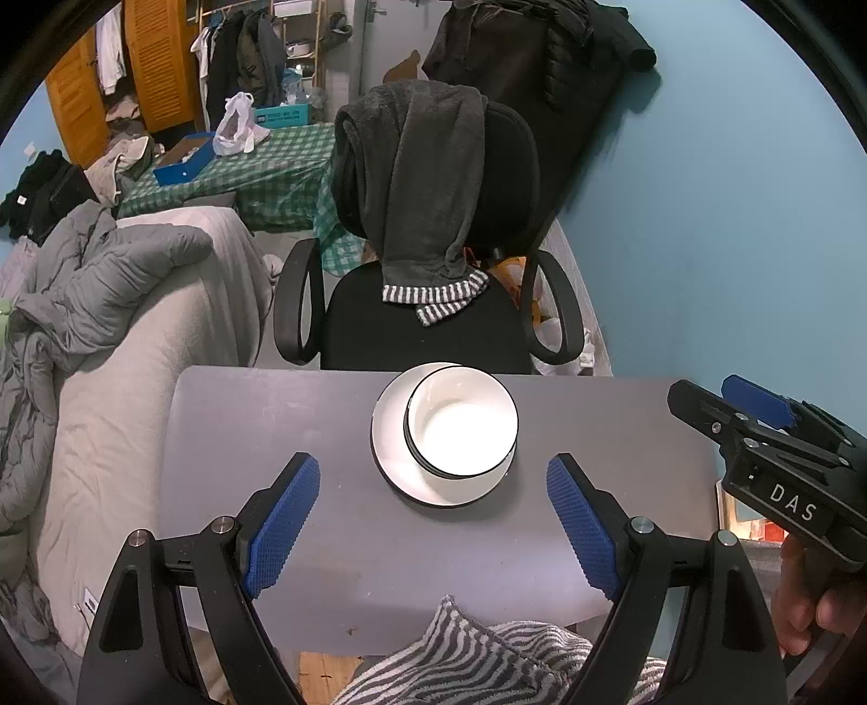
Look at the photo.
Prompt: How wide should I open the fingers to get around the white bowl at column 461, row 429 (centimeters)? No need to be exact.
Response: 11 cm

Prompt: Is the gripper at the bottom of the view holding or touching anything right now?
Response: No, its blue-padded jaws are open and empty.

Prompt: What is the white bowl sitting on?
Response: A white plate

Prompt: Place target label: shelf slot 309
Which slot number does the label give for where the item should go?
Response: Slot 309

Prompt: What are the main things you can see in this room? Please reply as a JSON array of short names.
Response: ["table", "bowl", "plate", "office chair", "bed", "grey blanket", "checked cloth", "blue box", "plastic bag", "hanging clothes", "gripper"]

